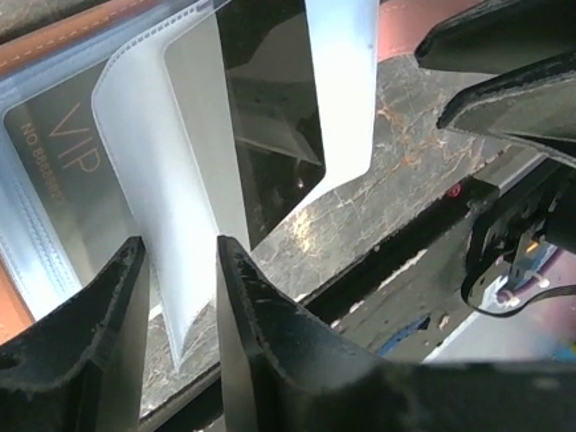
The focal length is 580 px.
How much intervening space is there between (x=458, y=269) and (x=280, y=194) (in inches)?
9.17

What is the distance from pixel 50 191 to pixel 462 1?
171 mm

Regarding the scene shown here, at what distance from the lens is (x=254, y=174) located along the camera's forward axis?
0.598 feet

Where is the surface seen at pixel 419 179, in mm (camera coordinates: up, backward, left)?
(19, -302, -64)

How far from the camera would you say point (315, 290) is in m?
0.29

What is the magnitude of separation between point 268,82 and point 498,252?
0.932 feet

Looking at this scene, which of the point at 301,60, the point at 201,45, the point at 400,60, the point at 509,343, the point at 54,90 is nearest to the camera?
the point at 54,90

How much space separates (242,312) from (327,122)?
0.12 m

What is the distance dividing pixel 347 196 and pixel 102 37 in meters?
0.15

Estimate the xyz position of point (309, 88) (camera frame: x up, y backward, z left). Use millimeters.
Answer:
(41, -185, -6)

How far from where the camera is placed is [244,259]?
0.411 feet

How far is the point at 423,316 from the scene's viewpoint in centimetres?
38.6

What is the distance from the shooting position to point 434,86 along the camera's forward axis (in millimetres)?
271

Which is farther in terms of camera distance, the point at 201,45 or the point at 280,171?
the point at 280,171

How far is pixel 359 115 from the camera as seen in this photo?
0.21 meters

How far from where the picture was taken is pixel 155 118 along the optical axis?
14.5cm

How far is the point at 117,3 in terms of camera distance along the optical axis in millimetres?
132

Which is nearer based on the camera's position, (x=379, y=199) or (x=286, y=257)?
(x=286, y=257)

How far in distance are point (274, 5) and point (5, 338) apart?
11.9 centimetres

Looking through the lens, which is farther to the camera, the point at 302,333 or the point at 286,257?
the point at 286,257

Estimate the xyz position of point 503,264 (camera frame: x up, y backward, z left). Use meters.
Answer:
(-0.032, -0.429, -0.146)

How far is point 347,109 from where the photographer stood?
204 millimetres

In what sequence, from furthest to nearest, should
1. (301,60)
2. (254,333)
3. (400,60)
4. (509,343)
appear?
(509,343)
(400,60)
(301,60)
(254,333)
